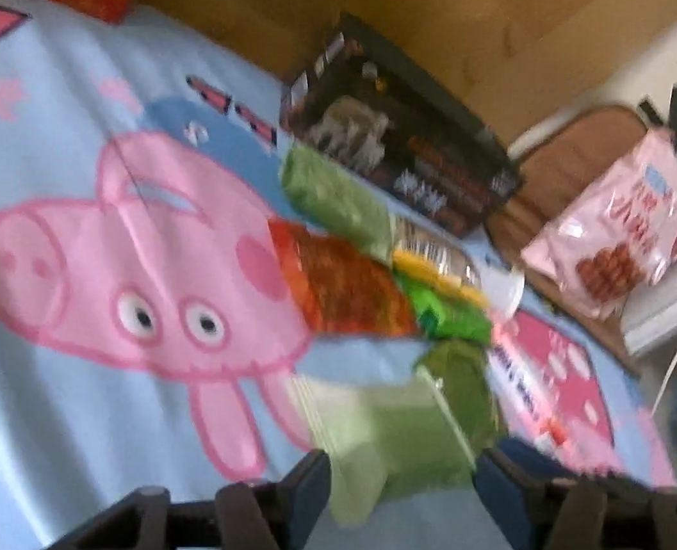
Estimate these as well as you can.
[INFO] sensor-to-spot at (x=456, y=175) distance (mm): 369
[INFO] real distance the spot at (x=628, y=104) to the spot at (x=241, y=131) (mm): 441
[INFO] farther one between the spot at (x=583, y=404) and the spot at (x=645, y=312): spot at (x=645, y=312)
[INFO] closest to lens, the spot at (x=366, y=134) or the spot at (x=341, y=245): spot at (x=341, y=245)
